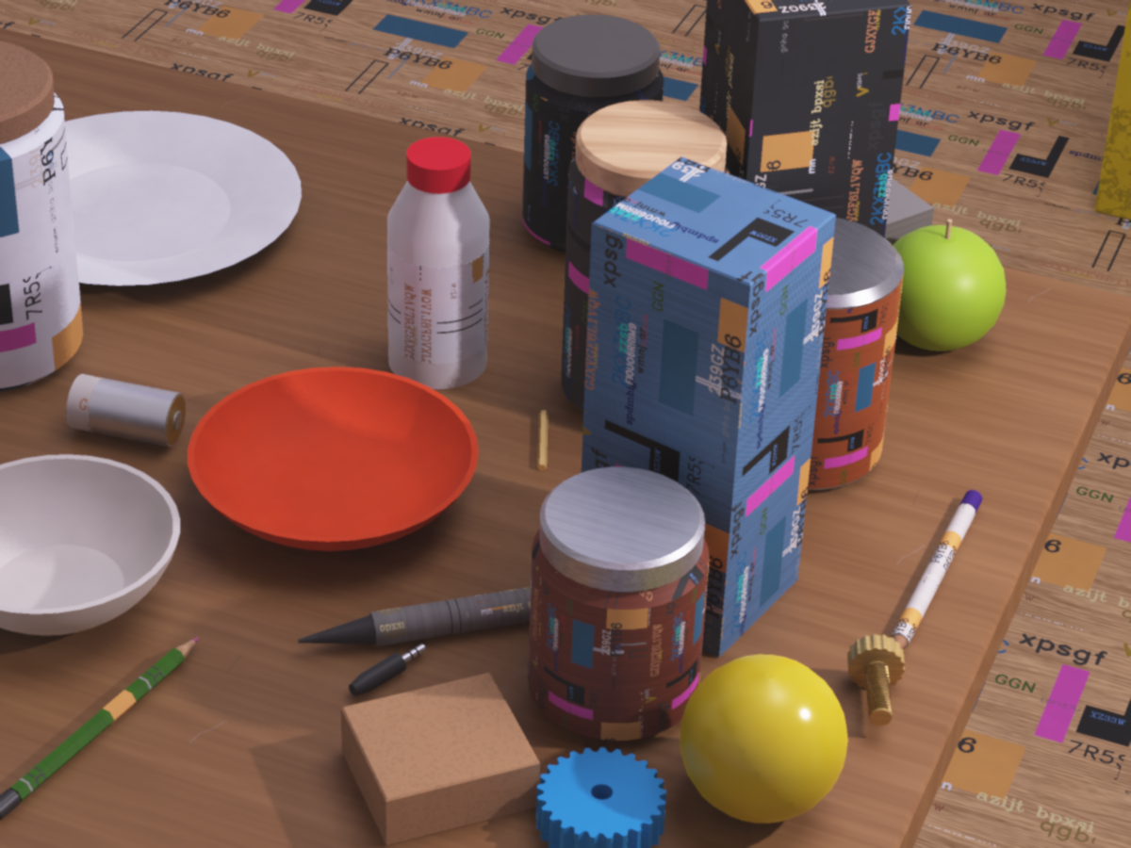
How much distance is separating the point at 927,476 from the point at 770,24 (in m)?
0.23

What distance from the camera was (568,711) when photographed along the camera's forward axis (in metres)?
1.14

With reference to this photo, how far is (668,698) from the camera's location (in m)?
1.14

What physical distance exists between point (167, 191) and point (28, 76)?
0.20 meters

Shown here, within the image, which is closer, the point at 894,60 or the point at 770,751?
the point at 770,751

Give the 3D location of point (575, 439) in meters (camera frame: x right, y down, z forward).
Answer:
(0.005, 0.007, 1.317)

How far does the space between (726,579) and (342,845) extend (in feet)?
0.65

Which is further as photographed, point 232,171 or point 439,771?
point 232,171

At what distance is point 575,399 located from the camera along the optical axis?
1.33 metres

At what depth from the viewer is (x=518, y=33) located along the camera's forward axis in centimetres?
361.0

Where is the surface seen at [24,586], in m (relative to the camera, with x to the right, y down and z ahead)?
(-0.237, 0.071, 1.212)

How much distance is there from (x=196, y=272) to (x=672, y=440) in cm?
35.1

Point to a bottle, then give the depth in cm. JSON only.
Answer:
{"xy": [438, 269], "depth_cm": 130.6}

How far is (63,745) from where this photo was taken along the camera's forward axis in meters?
1.13

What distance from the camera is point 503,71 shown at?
11.575 ft

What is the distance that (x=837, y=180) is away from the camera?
4.233 ft

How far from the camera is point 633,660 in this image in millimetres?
1116
